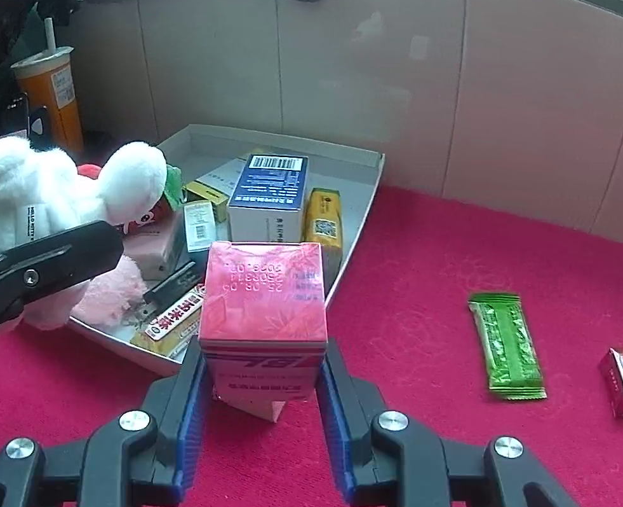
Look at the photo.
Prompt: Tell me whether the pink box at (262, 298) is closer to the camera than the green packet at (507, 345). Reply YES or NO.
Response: YES

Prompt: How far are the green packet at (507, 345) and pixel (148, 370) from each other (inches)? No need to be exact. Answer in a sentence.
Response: I get 10 inches.

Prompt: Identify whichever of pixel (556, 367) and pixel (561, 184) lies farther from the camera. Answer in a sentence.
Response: It's pixel (561, 184).

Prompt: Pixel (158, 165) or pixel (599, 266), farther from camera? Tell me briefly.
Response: Pixel (599, 266).

